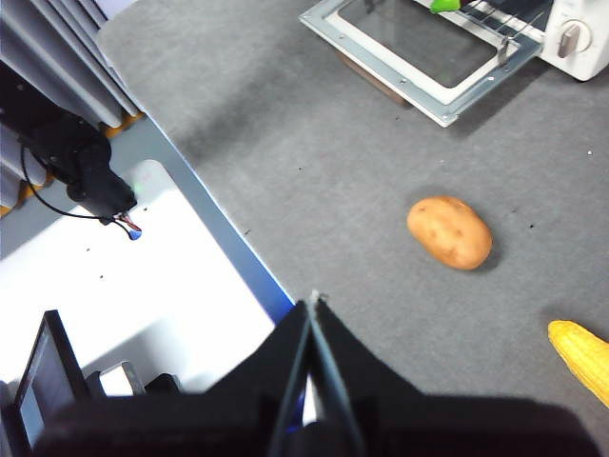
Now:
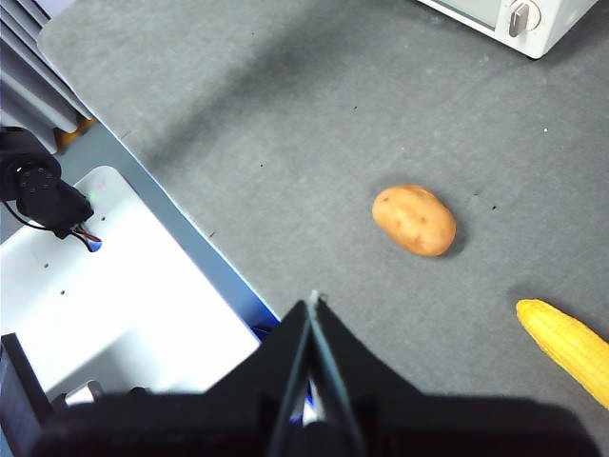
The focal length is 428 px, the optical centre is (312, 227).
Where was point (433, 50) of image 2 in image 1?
[479, 67]
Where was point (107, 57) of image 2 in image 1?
[160, 57]
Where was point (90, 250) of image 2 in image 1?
[131, 238]
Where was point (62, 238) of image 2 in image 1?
[105, 225]
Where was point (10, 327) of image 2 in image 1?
[52, 304]
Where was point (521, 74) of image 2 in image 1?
[568, 96]
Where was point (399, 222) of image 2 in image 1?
[434, 233]
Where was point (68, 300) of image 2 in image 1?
[106, 285]
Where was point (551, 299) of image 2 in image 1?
[585, 322]
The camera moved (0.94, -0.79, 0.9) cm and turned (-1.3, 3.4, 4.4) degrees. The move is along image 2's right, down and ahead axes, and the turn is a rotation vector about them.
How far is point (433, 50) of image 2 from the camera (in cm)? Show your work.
In image 1: (479, 67)
Lens distortion: small
Without the rotation = (479, 67) rotated by (1.3, -3.4, -4.4) degrees = (439, 48)
Disparity in x = 439 - 433 = 6 px, too small to triangulate
Depth by eye: about 56.7 cm
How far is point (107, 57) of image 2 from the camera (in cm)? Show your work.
In image 1: (160, 57)
Lens distortion: small
Without the rotation = (160, 57) rotated by (1.3, -3.4, -4.4) degrees = (116, 55)
Disparity in x = 116 - 107 = 9 px, too small to triangulate
Depth by eye: about 68.3 cm
